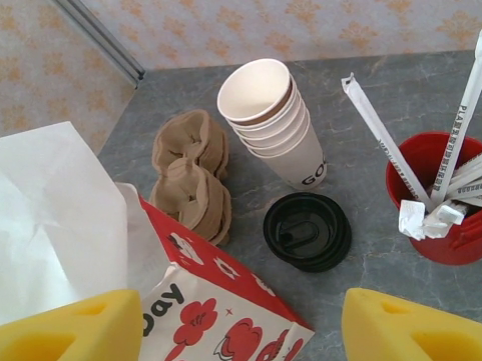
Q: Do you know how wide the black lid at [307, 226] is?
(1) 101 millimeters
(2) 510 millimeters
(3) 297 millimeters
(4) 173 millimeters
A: (1)
